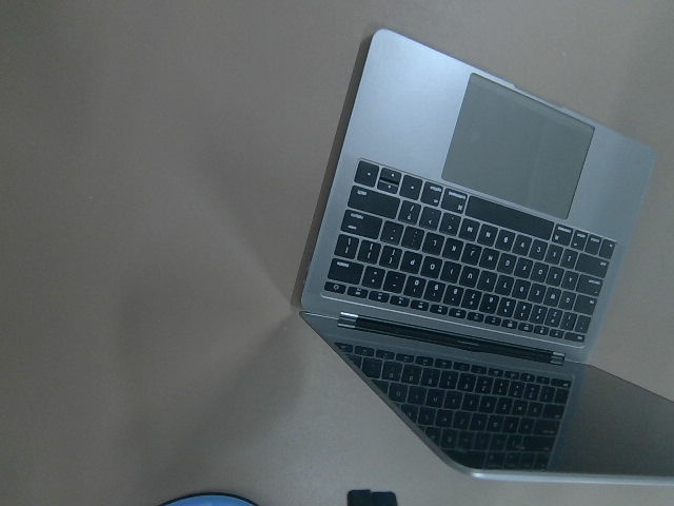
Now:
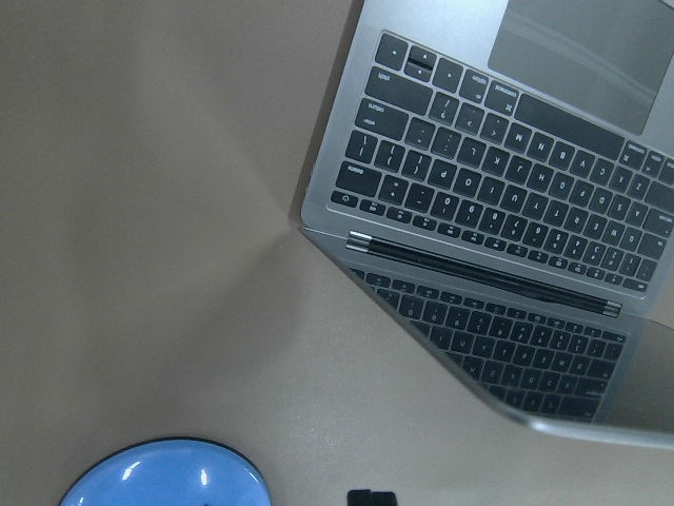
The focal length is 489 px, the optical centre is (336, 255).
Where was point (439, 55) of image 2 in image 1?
[403, 173]
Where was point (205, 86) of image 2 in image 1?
[224, 210]
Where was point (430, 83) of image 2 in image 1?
[397, 194]
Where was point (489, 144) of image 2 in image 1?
[446, 236]
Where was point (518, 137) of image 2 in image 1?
[469, 229]
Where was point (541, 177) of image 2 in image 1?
[490, 258]
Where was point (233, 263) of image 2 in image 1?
[247, 344]
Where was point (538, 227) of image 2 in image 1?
[491, 297]
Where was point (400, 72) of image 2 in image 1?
[374, 188]
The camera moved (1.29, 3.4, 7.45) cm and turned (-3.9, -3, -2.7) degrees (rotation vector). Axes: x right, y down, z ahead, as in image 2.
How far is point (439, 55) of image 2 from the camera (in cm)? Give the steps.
Match in image 1: (403, 173)
Lens distortion: small
Without the rotation = (403, 173) rotated by (3.9, 3, 2.7) degrees = (435, 141)
Parallax in y = 141 − 55 = 86 px
Pixels from centre = 141 − 255 = -114 px
Depth = (focal length × move down − pixels from centre × move ahead) / parallax = (489 × 3.4 − (-114) × 7.45) / 86 = (1662.6 − (-849.3)) / 86 = 2511.9 / 86 = 29.2 cm
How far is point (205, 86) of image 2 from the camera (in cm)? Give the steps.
Match in image 1: (224, 210)
Lens distortion: small
Without the rotation = (224, 210) rotated by (3.9, 3, 2.7) degrees = (253, 172)
Parallax in y = 172 − 86 = 86 px
Pixels from centre = 172 − 255 = -83 px
Depth = (focal length × move down − pixels from centre × move ahead) / parallax = (489 × 3.4 − (-83) × 7.45) / 86 = (1662.6 − (-618.35)) / 86 = 2280.95 / 86 = 26.5 cm
